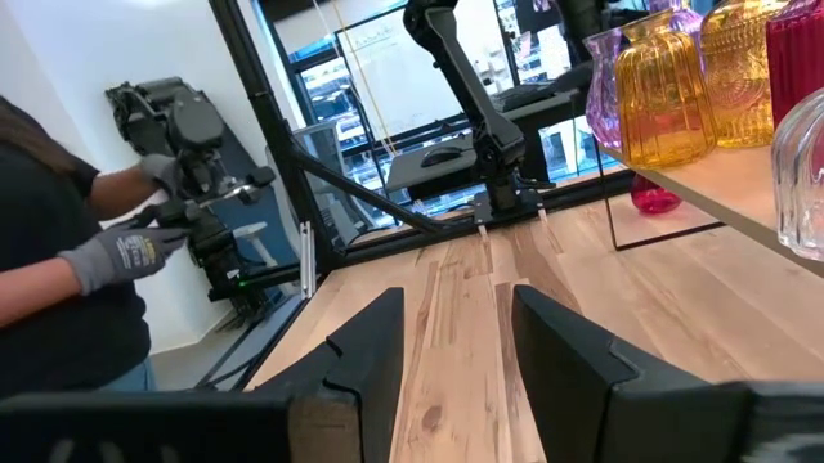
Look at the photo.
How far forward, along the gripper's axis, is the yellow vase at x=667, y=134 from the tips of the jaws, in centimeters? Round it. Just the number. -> 21
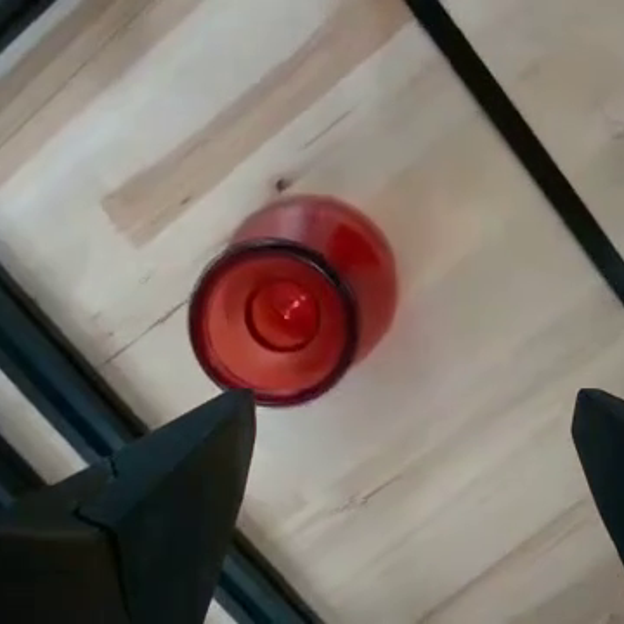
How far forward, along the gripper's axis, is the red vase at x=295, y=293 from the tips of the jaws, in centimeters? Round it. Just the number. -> 4
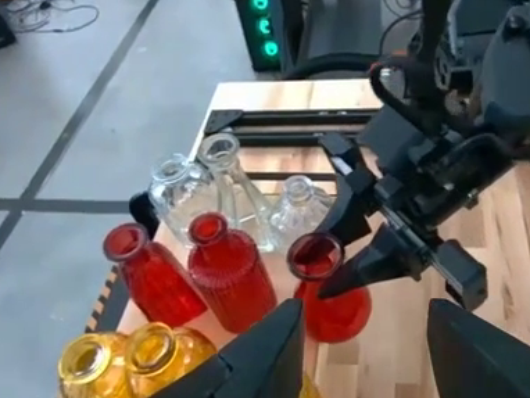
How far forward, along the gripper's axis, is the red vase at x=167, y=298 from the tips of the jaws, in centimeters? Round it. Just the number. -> 25
